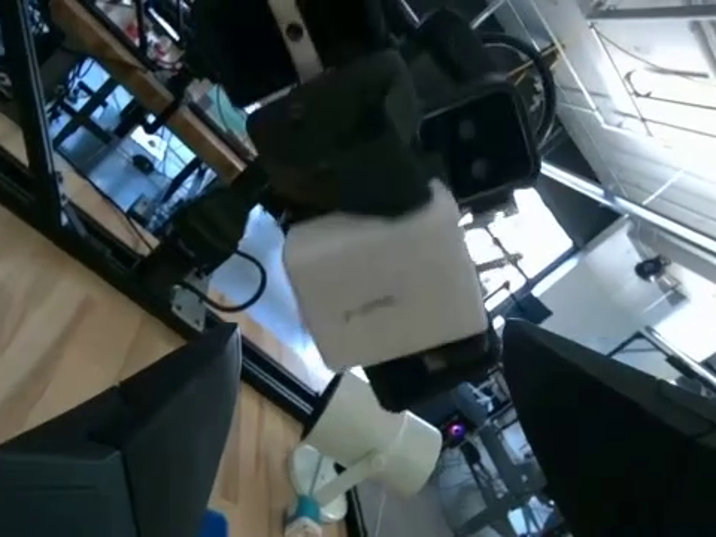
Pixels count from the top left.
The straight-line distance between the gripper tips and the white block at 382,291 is 2.0 cm.
